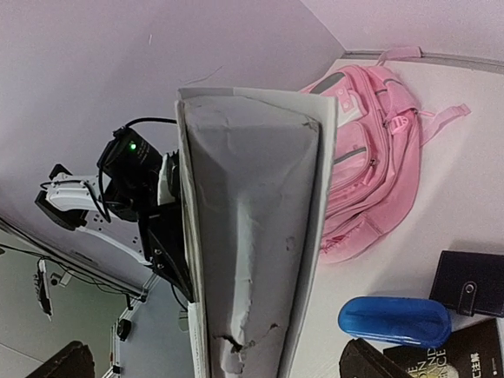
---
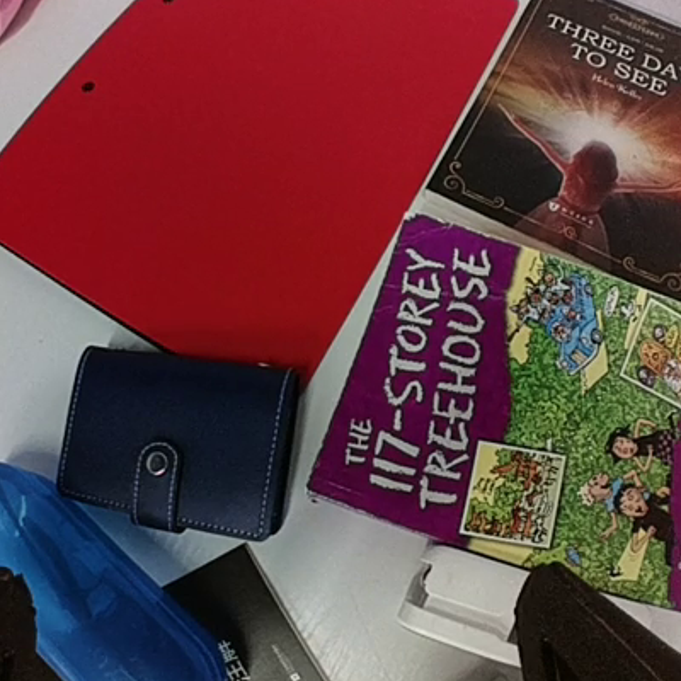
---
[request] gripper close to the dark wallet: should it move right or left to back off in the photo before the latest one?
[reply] Left.
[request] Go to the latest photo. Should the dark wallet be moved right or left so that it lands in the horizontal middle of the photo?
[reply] Right.
